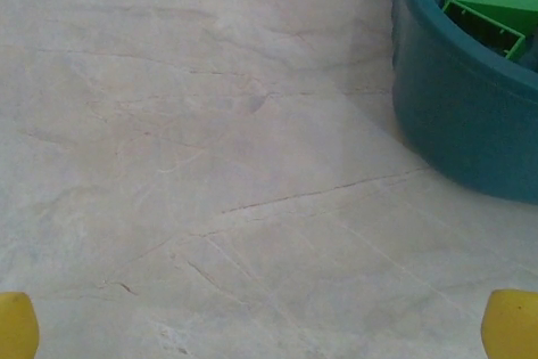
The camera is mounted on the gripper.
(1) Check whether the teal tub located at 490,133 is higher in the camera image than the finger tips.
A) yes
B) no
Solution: A)
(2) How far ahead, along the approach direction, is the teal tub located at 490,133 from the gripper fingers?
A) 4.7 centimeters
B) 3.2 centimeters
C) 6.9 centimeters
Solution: A)
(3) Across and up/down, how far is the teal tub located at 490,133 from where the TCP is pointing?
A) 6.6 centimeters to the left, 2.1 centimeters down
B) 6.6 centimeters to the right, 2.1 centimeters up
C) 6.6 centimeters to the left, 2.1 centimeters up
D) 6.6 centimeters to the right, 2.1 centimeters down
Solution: B)
